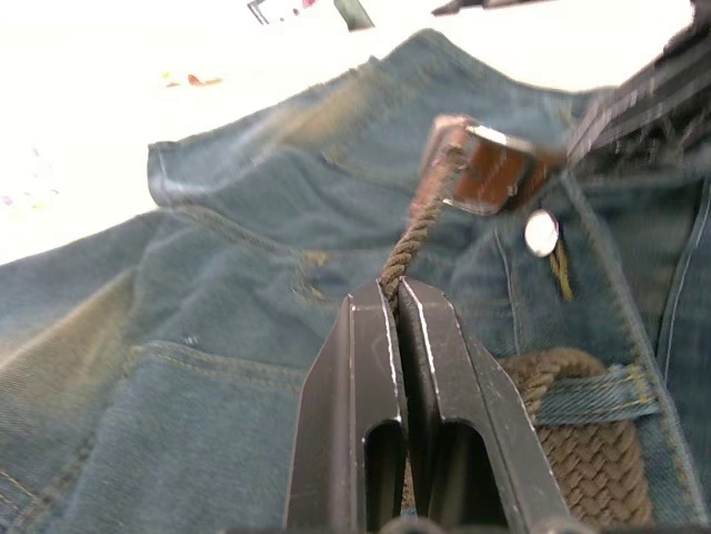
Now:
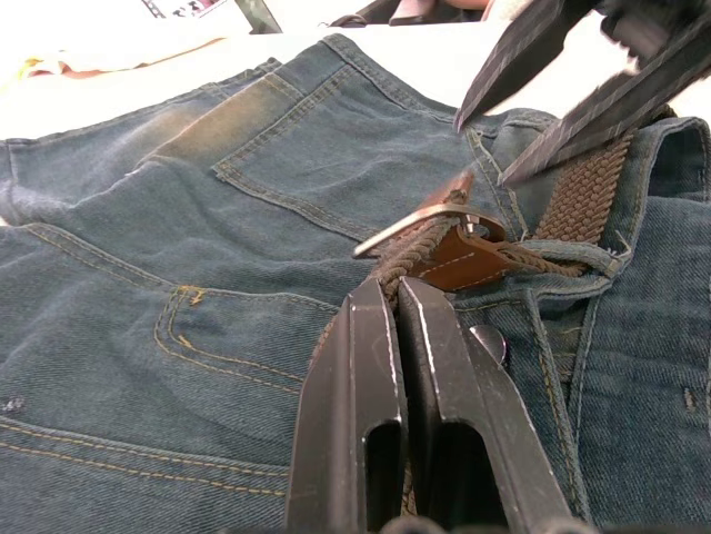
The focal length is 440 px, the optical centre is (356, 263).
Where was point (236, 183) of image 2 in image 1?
[343, 165]
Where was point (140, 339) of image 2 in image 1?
[281, 293]
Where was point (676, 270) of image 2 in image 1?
out of view
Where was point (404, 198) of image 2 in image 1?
hidden
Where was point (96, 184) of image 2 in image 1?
[225, 174]
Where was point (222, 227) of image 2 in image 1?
[336, 204]
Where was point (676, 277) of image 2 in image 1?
out of view
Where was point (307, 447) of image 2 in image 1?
on the gripper
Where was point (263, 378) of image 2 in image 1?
hidden
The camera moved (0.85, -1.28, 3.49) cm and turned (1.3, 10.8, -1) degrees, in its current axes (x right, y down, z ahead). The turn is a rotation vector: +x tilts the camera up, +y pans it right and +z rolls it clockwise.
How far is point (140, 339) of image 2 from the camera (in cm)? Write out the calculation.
In image 1: (281, 293)
Lens distortion: small
Without the rotation = (281, 293) rotated by (-1.3, -10.8, 1) degrees = (191, 303)
Parallax in x = 191 − 140 = 51 px
Pixels from centre = 191 − 356 = -165 px
Depth = (focal length × move right − pixels from centre × move ahead) ÷ parallax = (440 × 0.85 − (-165) × 3.49) ÷ 51 = (374 − (-575.85)) ÷ 51 = 949.85 ÷ 51 = 18.6 cm
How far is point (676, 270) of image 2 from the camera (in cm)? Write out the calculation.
In image 1: out of view, so can't triangulate
Estimated depth ≈ 16.9 cm
